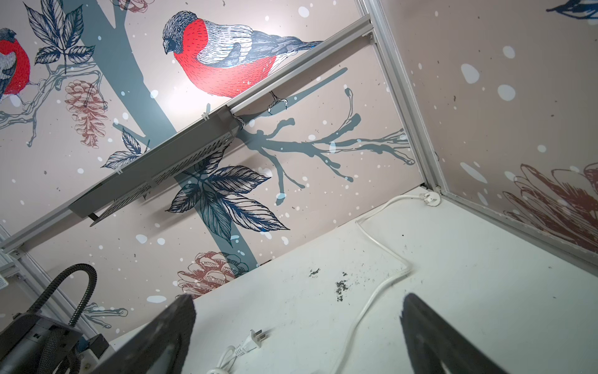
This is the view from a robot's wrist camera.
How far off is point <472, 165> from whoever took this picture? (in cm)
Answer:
42.6 cm
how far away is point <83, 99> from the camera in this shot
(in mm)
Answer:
577 mm
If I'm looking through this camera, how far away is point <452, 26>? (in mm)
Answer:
313 mm
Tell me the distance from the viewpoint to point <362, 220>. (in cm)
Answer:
56.9 cm
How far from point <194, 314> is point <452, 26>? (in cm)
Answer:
44.8 cm
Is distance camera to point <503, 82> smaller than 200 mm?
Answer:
No
